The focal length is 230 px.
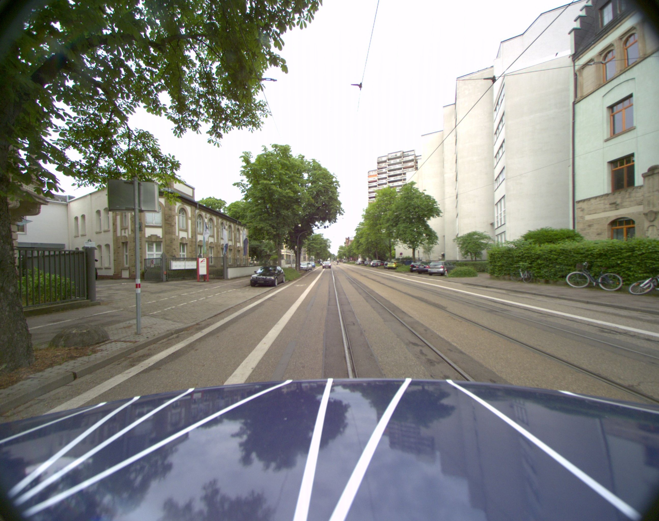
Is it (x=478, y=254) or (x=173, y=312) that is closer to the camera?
(x=173, y=312)

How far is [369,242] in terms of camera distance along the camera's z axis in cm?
5955

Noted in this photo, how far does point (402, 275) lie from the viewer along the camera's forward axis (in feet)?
78.1

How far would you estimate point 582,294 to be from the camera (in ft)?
31.3

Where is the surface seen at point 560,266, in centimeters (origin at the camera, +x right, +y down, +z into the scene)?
(1138, 18, 1148)

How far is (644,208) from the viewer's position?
36.9ft

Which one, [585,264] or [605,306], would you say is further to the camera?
[585,264]

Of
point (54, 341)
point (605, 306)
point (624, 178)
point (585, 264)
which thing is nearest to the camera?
point (54, 341)

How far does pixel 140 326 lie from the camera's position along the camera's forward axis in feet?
21.2

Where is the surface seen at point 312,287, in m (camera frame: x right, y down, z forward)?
(-1.19, 1.56, 14.87)

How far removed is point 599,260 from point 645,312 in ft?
13.6

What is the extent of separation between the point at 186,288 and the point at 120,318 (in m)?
7.38

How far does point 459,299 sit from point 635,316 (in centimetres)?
443

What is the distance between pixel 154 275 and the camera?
60.4 ft

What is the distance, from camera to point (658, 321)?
593 centimetres

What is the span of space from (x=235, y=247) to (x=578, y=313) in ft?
119

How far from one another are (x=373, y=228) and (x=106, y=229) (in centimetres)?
3770

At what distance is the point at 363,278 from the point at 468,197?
20.8m

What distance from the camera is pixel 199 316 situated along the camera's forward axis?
7698mm

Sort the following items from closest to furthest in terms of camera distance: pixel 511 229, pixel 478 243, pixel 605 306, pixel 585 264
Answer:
1. pixel 605 306
2. pixel 585 264
3. pixel 511 229
4. pixel 478 243

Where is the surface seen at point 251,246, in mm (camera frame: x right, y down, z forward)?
(-16042, -3296, 46869)

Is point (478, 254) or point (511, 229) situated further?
point (478, 254)

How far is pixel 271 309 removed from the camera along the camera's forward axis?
8.43m
